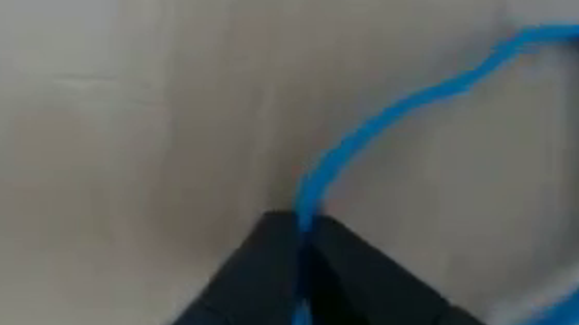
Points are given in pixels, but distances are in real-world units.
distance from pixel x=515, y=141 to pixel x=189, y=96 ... 4.9 centimetres
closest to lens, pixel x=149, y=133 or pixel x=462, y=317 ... Pixel x=462, y=317
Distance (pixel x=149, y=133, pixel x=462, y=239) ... 5.0 centimetres
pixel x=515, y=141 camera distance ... 10.3 centimetres
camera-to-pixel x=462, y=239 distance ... 10.7 centimetres
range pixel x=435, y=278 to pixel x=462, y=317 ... 3.4 centimetres
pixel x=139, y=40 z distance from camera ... 9.5 centimetres
